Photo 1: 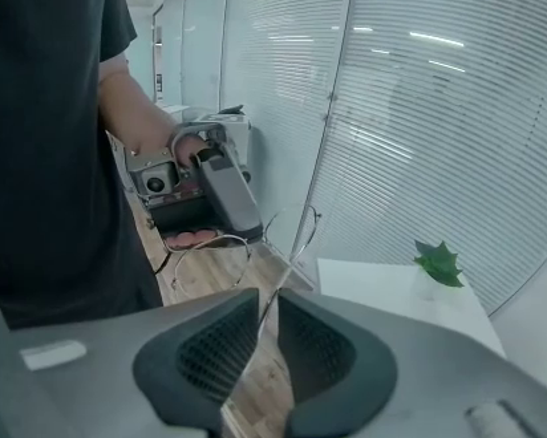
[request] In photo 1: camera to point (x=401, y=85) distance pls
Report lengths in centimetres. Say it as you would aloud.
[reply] sixty-one centimetres
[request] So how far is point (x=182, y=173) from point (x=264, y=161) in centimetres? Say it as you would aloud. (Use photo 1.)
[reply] one hundred twenty-five centimetres
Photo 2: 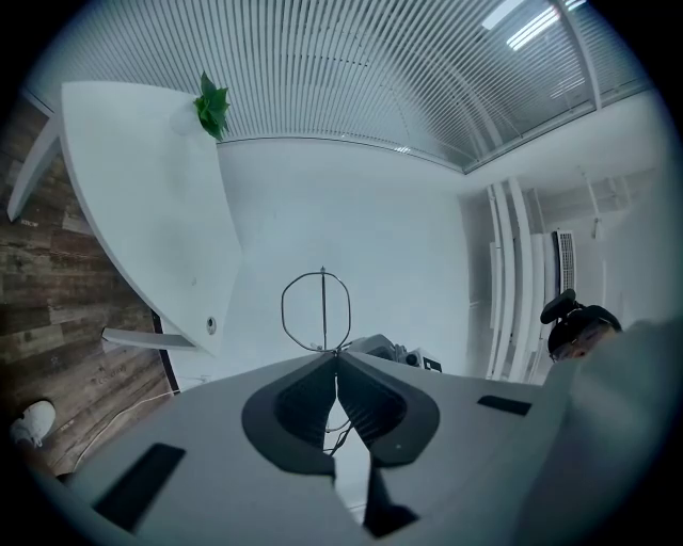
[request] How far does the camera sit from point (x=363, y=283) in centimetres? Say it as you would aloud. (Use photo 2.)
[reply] one hundred centimetres
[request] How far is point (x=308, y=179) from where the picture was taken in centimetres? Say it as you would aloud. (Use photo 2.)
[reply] ninety-three centimetres
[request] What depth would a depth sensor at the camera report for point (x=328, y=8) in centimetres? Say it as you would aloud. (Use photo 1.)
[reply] sixty-four centimetres
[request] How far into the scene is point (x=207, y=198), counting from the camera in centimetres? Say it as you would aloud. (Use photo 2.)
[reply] forty-five centimetres
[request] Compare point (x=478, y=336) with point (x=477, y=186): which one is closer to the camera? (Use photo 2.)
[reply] point (x=477, y=186)
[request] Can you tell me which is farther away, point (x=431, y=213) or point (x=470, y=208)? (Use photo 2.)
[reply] point (x=470, y=208)
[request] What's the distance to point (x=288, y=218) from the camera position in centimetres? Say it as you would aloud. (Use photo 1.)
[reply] one hundred thirty-eight centimetres
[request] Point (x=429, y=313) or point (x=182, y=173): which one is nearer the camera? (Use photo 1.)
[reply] point (x=182, y=173)
